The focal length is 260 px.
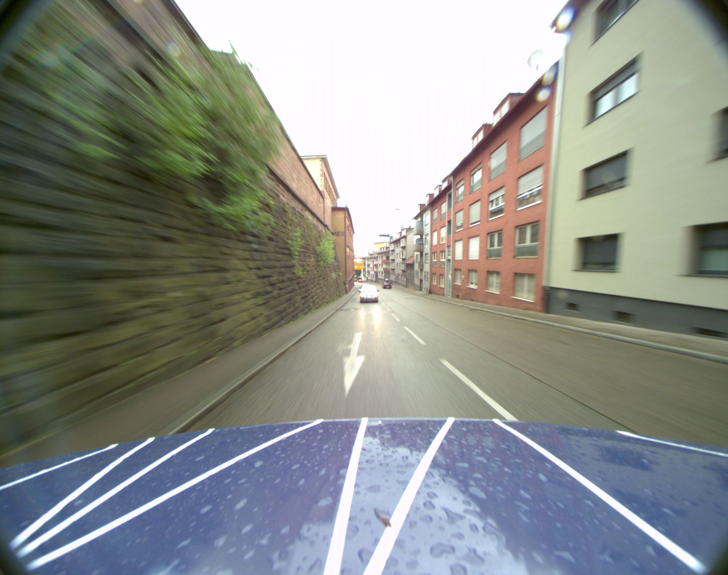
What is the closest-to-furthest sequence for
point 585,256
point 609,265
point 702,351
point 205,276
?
point 205,276
point 702,351
point 609,265
point 585,256

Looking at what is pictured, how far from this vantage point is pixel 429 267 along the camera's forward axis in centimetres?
3658

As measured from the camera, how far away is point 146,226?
14.1 ft

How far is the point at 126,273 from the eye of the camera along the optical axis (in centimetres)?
376

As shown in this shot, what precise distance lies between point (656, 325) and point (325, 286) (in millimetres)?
17670

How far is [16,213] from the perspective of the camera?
8.75 feet

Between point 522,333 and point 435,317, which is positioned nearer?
point 522,333

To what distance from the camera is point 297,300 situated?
39.8 ft

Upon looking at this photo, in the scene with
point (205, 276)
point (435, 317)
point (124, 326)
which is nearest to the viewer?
point (124, 326)

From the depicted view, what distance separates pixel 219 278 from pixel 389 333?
581cm

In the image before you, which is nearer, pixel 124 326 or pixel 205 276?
pixel 124 326

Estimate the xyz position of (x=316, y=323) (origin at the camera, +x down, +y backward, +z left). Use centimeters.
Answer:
(147, -1121, 215)

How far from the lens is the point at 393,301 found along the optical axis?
26.1 m

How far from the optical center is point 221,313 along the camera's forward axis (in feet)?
19.3

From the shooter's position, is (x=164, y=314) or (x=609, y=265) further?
(x=609, y=265)

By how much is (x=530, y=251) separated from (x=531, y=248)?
0.17 metres

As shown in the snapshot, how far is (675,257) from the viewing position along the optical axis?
7.07 meters

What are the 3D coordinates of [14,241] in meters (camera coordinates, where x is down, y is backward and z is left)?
(-0.49, -2.60, 3.57)

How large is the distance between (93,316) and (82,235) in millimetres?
1027

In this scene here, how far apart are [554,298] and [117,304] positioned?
14.8 metres

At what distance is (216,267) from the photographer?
609cm

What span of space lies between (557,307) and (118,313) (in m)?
14.7

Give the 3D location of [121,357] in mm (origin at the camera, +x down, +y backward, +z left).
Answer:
(909, -3468, 3314)
